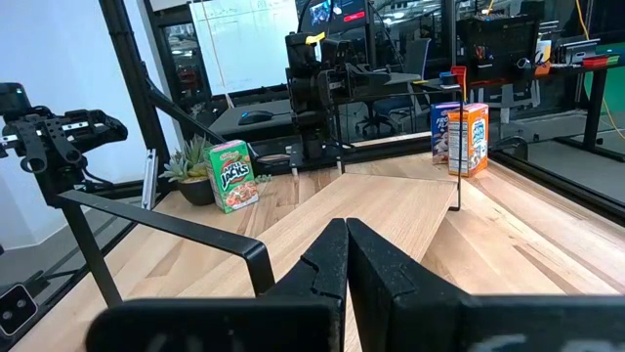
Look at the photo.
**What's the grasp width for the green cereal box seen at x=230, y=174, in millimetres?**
Looks like 79 millimetres.

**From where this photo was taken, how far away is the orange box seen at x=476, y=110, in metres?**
Maybe 0.561 metres.

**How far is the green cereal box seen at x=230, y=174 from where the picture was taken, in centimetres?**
Maybe 59.3 centimetres.

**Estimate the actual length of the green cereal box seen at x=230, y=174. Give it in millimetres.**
129 millimetres end to end.

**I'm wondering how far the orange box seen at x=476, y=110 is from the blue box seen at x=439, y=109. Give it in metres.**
0.089 metres or so.

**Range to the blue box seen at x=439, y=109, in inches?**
25.2 inches or so.

